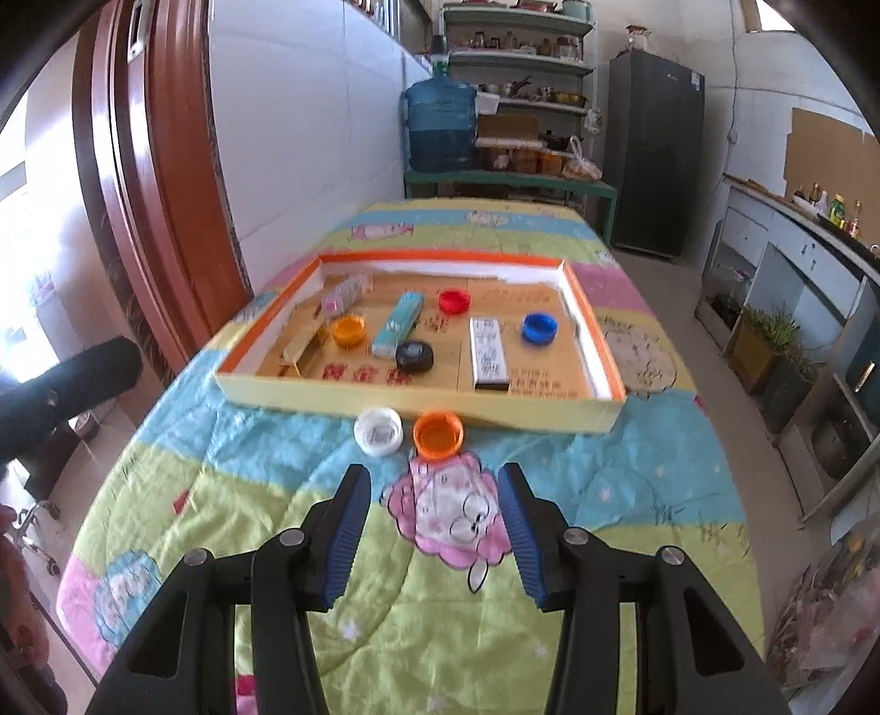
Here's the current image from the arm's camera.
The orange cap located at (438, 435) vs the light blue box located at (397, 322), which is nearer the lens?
The orange cap.
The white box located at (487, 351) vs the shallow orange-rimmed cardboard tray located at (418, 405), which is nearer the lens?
The shallow orange-rimmed cardboard tray.
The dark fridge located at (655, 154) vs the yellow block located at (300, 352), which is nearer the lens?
The yellow block.
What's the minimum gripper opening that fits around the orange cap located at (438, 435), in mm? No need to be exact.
The orange cap located at (438, 435): about 32 mm.
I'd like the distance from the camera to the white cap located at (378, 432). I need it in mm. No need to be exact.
216 mm from the camera.
